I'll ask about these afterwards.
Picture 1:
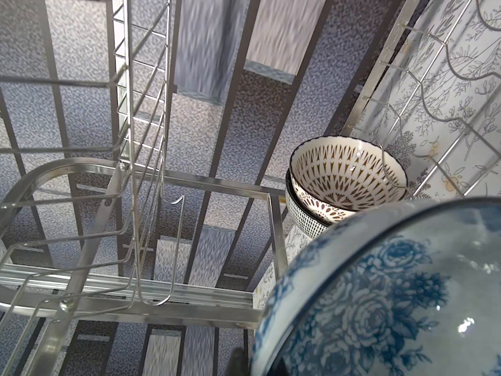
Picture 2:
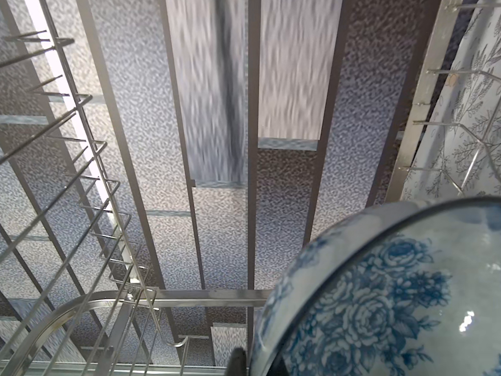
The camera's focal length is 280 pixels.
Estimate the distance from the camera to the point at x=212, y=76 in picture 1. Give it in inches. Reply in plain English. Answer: The point at x=212, y=76 in picture 1 appears at a camera distance of 17.4in.
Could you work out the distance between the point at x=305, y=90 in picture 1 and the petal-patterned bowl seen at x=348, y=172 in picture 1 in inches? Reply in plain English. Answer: The segment joining the point at x=305, y=90 in picture 1 and the petal-patterned bowl seen at x=348, y=172 in picture 1 has a length of 7.2in.
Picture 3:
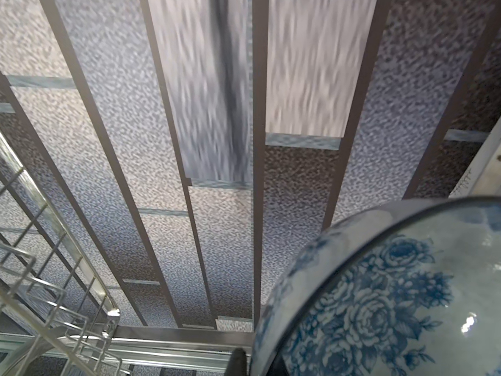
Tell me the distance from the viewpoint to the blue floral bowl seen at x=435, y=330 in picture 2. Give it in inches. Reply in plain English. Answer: Looking through the camera, the blue floral bowl seen at x=435, y=330 in picture 2 is about 4.8in away.
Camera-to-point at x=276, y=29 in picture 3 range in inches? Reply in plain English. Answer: Looking through the camera, the point at x=276, y=29 in picture 3 is about 9.5in away.
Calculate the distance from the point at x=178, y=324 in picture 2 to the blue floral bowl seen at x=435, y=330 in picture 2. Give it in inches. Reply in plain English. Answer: The distance from the point at x=178, y=324 in picture 2 to the blue floral bowl seen at x=435, y=330 in picture 2 is 24.0in.
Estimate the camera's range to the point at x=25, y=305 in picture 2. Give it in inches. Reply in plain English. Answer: The image puts the point at x=25, y=305 in picture 2 at a depth of 24.0in.
